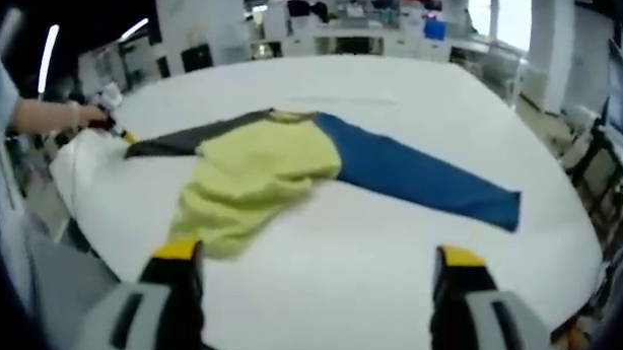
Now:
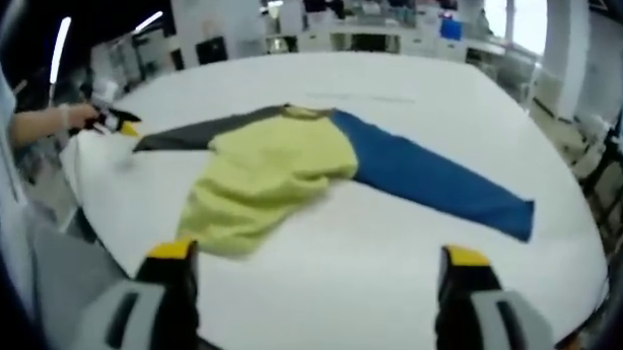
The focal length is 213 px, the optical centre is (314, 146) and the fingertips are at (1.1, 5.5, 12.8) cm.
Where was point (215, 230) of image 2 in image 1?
[204, 233]
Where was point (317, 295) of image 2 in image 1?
[305, 293]
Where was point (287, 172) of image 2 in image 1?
[272, 175]
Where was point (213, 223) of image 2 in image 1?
[202, 226]
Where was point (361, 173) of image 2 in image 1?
[345, 173]
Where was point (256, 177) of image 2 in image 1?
[241, 179]
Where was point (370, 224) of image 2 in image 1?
[355, 222]
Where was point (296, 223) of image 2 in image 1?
[282, 223]
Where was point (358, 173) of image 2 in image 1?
[342, 173]
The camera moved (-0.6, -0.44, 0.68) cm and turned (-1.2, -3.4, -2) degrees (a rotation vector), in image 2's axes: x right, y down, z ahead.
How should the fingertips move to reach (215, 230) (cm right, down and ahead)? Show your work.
Same point in image 1: (204, 233)
Lens distortion: too large to triangulate
Estimated depth ≈ 22.6 cm
Right of the camera ≈ -12.1 cm
Down from the camera ≈ 10.3 cm
Offset = (right, down, depth) − fingertips = (-12.1, 10.3, 22.6) − (1.1, 5.5, 12.8) = (-13.2, 4.8, 9.8) cm
Would the fingertips close on that exact spot? no
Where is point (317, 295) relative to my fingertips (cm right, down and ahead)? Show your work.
Same point in image 1: (305, 293)
Lens distortion: too large to triangulate
Estimated depth ≈ 17.9 cm
Right of the camera ≈ 0.3 cm
Down from the camera ≈ 15.3 cm
Offset = (right, down, depth) − fingertips = (0.3, 15.3, 17.9) − (1.1, 5.5, 12.8) = (-0.8, 9.8, 5.1) cm
Would the fingertips close on that exact spot? no
